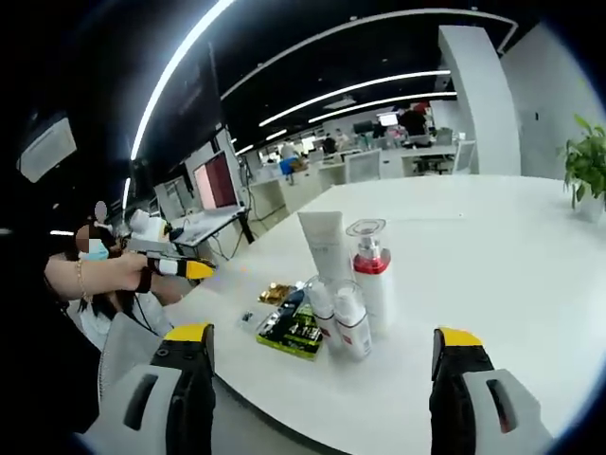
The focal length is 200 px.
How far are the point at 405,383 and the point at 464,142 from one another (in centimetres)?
190.9

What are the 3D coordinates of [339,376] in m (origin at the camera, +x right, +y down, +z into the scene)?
(0.032, 0.183, 0.214)

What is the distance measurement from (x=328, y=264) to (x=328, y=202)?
2.505 feet

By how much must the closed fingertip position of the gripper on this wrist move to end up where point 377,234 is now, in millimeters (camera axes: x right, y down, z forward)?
(51, -57, 67)

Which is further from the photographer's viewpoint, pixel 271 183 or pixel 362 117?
pixel 362 117

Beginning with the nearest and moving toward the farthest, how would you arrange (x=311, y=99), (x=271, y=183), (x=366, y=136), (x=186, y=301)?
(x=186, y=301) → (x=271, y=183) → (x=311, y=99) → (x=366, y=136)

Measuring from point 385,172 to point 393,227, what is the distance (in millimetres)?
1883

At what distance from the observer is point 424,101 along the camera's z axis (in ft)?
13.707

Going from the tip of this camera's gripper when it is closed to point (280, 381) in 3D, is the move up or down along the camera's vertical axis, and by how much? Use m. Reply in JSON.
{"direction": "down", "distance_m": 0.148}

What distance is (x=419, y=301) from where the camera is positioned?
0.287m

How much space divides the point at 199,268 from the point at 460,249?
1.737ft

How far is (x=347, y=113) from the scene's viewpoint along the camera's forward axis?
4.977 m

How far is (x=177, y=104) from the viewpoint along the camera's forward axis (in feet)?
1.831

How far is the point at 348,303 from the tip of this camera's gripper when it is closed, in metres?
0.065

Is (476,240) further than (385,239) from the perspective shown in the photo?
No

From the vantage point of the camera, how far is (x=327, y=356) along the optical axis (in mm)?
249

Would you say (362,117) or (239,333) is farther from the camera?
(362,117)

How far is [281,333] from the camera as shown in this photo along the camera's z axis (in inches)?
12.19

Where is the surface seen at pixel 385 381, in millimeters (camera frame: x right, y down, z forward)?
(87, 178, 187)

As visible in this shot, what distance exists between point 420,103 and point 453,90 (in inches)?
46.16

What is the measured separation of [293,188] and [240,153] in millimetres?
2988

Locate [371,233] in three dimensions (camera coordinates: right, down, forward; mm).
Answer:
(57, -3, 195)

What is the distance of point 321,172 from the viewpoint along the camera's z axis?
2644 millimetres

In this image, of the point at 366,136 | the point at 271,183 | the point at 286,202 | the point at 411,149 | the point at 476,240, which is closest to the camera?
the point at 476,240

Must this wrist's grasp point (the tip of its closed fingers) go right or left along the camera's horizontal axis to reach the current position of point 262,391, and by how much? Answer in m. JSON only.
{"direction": "left", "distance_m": 0.085}

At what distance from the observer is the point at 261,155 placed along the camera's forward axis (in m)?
5.116

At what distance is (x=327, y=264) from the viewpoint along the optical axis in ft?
0.772
